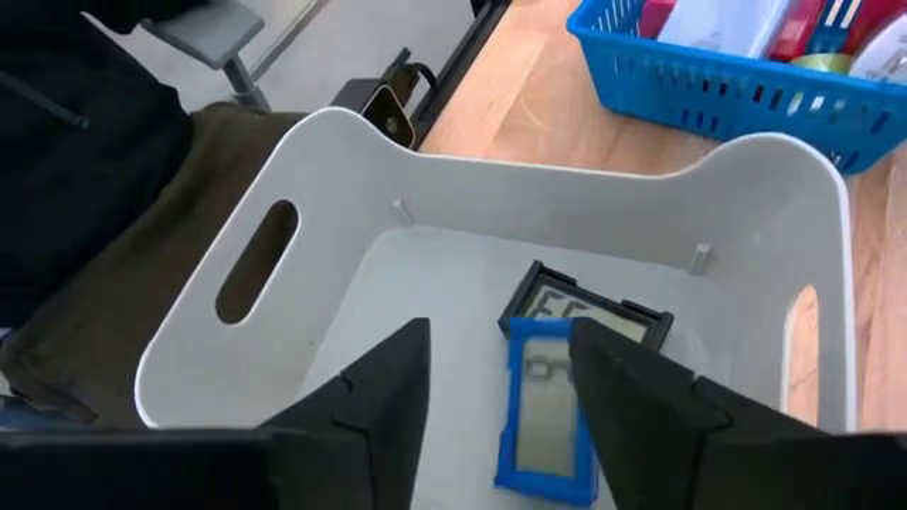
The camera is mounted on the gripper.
Aligning the TCP with the white bin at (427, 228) requires a shift to the left.
The along-axis distance from the fingertips to the white bin works out to 13.9 centimeters.
